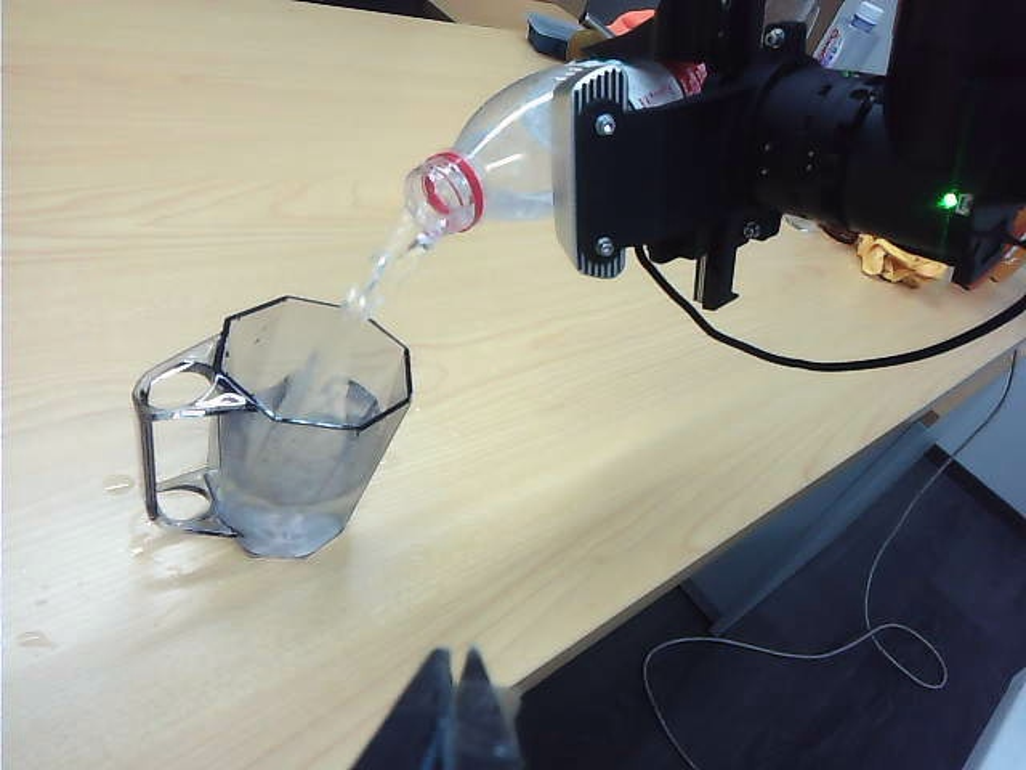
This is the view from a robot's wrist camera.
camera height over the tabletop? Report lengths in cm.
31.1 cm

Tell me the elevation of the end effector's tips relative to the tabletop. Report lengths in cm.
22.3 cm

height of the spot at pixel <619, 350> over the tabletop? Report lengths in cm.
0.0 cm

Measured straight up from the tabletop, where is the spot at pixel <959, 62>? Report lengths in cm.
29.1 cm

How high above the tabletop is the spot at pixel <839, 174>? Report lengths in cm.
24.0 cm

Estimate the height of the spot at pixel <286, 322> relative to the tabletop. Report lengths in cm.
9.5 cm

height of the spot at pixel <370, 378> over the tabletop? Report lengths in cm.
8.5 cm

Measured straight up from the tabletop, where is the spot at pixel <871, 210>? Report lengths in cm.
23.6 cm

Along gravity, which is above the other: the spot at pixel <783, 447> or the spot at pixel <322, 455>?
The spot at pixel <322, 455>

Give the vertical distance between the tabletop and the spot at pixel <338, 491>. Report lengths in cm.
5.4 cm

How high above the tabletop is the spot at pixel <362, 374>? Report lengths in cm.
8.4 cm

